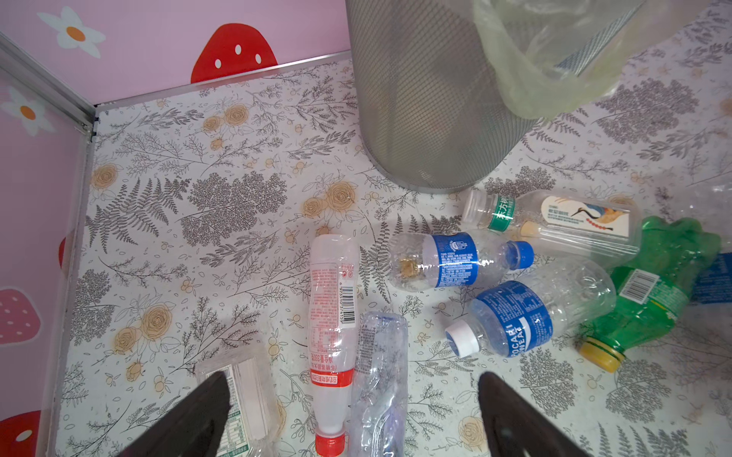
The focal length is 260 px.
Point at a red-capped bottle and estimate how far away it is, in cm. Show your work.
Location: (333, 316)
Edge pixels: (309, 345), (357, 346)
Size in the image = √((357 - 309)² + (346 - 345)²) = 48 px
Actual size ≈ 4.9 cm
Depth = focal length · actual size / size in the image = 260 · 4.9 / 48 = 26.5 cm
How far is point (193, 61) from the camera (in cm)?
42.8
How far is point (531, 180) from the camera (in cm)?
35.1
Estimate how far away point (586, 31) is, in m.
0.130
